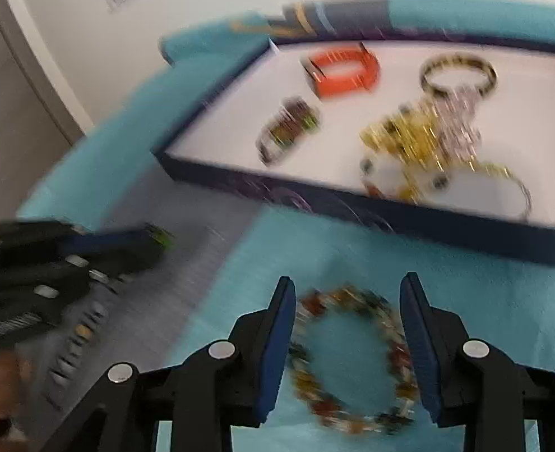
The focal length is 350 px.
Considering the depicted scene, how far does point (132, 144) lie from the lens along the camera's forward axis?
0.375m

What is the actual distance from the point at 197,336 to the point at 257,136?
16.3 cm

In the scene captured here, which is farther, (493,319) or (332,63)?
(332,63)

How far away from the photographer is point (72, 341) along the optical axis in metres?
0.214

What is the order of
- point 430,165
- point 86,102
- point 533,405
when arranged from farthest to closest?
point 86,102, point 430,165, point 533,405

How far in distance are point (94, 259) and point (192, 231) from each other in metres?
0.086

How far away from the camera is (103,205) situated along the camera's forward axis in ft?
1.029

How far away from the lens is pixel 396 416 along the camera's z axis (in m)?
0.116

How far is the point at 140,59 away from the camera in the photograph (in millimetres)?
683

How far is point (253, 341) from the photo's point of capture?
0.088 metres

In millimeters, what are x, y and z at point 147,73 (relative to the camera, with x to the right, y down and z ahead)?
(-321, -342, 712)

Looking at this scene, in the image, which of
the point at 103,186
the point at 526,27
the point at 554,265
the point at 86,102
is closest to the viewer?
the point at 554,265

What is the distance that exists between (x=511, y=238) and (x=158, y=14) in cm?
65.8

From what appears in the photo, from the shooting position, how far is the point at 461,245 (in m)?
0.146

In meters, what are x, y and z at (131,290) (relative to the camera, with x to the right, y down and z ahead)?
(-0.104, 0.046, 0.225)

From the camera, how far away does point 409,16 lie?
10.88 inches

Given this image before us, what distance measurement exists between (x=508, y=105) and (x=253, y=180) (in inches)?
7.16

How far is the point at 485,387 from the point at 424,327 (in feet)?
0.092

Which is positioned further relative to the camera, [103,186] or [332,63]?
[103,186]

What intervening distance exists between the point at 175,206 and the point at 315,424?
7.45 inches

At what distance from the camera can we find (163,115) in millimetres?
388

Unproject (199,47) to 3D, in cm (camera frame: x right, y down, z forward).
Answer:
(-13.8, -28.1, 49.4)
